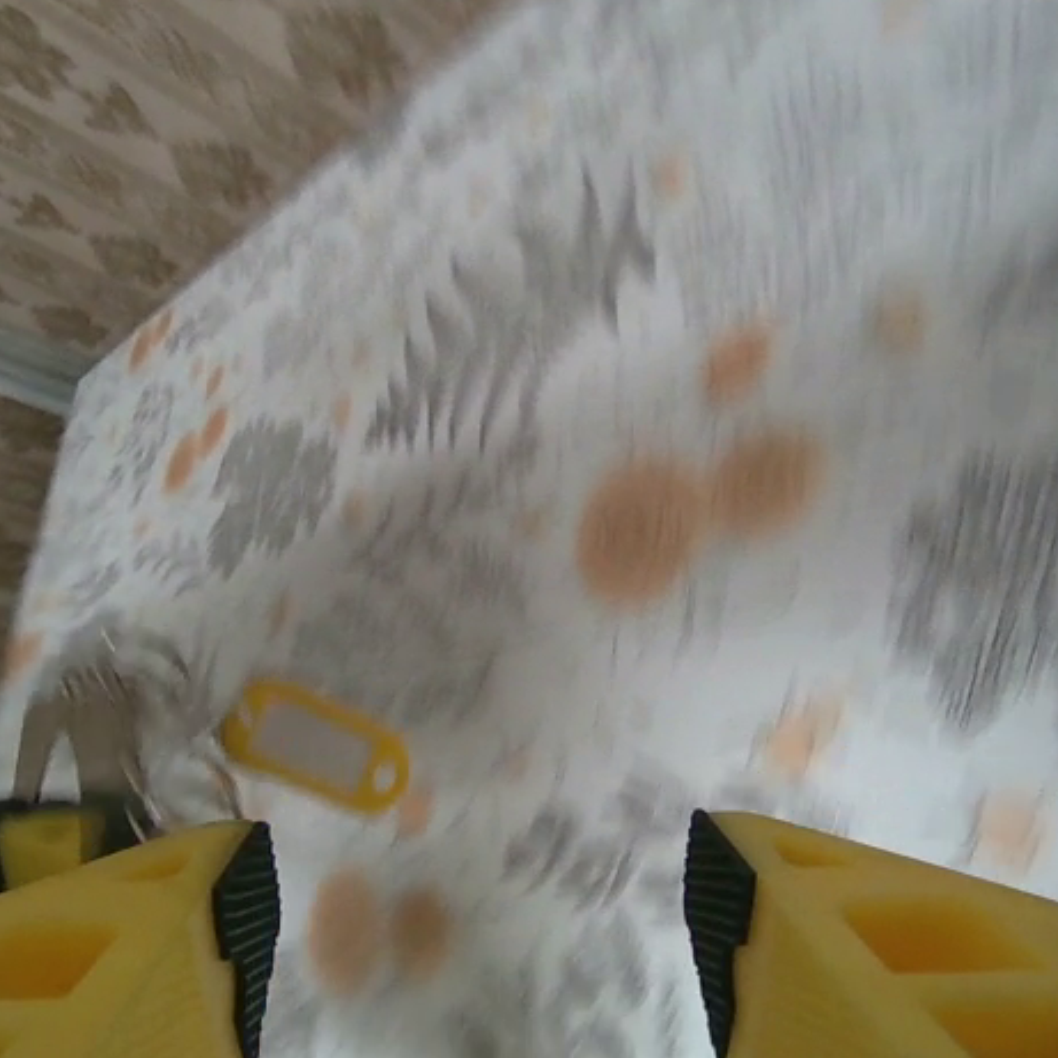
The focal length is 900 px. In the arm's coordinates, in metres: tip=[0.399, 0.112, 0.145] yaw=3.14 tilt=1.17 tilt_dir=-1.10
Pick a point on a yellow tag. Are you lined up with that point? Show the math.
Yellow tag: at (315, 749)
Going straight down, the gripper lands at: (979, 921)
Offset right in the picture ~ -0.227 m
Offset up in the picture ~ 0.082 m
Picture right, in the arm's axes = (cos(yaw), sin(yaw)) = (cos(3.14), sin(3.14)) = (-1.000, 0.002)
Picture up, in the arm's axes = (-sin(yaw), cos(yaw)) = (-0.002, -1.000)
Move = offset right * picture right + offset up * picture up = -0.227 * (-1.000, 0.002) + 0.082 * (-0.002, -1.000) = (0.227, -0.082) m
Goal = tip + move = (0.399, 0.112) + (0.227, -0.082) = (0.626, 0.030) m
Distance to move = sqrt(0.227**2 + (-0.082)**2) = 0.241 m
Lined up (within 0.02 m)? 0.241 >= 0.02, so no
